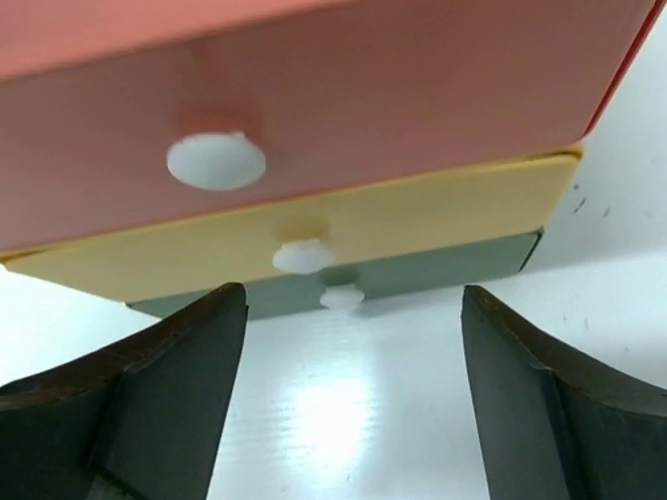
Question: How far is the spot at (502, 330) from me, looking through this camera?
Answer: 10.5 cm.

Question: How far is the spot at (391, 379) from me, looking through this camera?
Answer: 27.7 cm.

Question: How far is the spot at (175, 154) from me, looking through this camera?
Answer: 11.2 cm.

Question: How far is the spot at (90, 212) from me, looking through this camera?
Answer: 14.6 cm.

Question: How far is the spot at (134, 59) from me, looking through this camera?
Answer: 9.2 cm.

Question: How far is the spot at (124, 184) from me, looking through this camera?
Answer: 13.3 cm.

